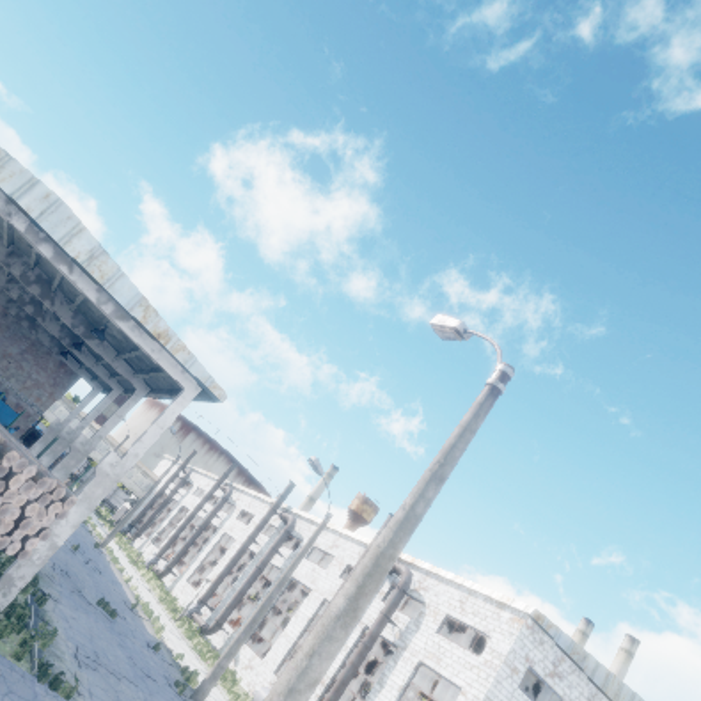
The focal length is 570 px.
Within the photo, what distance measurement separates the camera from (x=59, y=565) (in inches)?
957

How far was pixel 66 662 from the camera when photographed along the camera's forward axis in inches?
564

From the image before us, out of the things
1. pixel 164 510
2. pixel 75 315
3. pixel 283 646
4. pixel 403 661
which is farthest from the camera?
pixel 164 510

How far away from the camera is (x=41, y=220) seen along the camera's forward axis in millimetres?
14510

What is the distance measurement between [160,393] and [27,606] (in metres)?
8.66

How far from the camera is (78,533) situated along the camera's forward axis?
38.5 metres

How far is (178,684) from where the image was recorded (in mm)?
20843

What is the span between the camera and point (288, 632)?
34.3m

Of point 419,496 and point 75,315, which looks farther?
point 75,315

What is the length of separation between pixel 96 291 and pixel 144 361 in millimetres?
5071

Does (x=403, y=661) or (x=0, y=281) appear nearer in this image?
(x=0, y=281)

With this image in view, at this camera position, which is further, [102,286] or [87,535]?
[87,535]

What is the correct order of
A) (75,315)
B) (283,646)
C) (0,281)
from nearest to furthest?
(75,315) < (0,281) < (283,646)

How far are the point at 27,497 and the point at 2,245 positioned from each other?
13.3 m

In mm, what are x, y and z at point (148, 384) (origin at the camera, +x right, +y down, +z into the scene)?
(-8527, 1446, 22895)

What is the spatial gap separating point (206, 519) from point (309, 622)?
2043 cm

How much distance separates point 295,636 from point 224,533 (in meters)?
18.0

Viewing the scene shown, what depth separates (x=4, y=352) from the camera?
31.6 meters

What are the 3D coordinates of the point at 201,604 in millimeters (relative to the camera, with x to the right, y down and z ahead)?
(-11287, 19020, 40930)

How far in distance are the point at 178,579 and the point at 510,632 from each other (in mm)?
33270

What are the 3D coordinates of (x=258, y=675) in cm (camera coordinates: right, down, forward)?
(-567, 1952, 3308)

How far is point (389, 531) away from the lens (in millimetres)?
7245

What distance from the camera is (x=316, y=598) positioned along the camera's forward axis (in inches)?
1376
